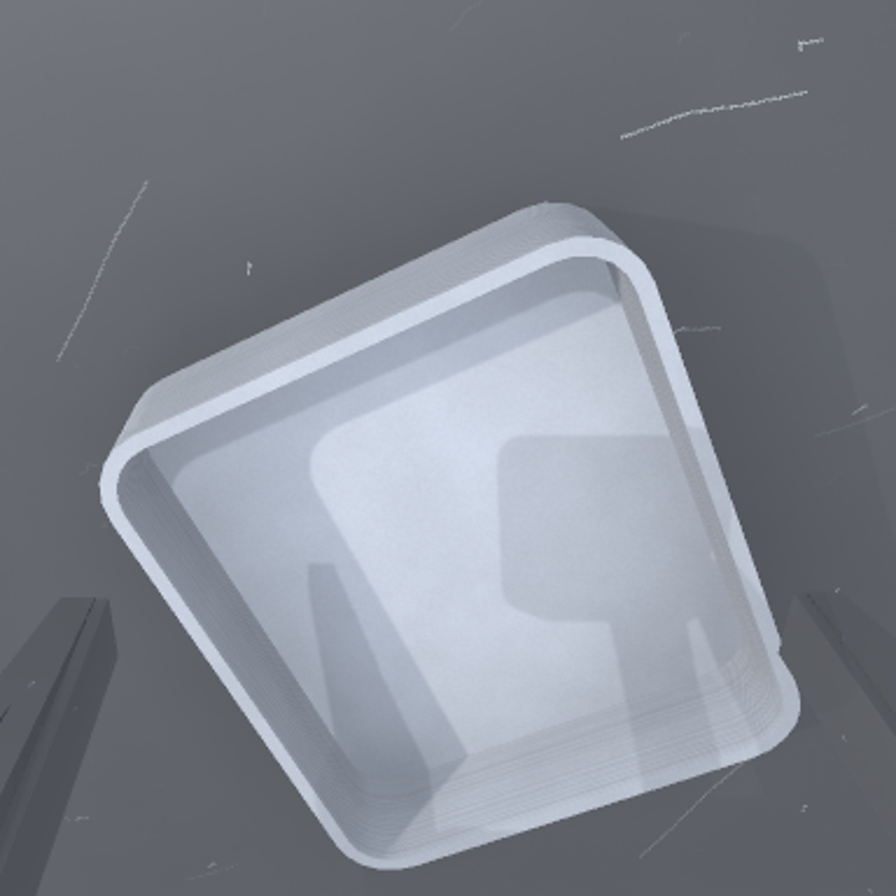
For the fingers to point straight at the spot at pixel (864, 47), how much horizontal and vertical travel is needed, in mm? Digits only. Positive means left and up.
-85, +55
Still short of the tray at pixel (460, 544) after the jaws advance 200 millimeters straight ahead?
No
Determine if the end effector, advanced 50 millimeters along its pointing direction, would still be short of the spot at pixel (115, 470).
Yes
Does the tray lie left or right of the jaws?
right
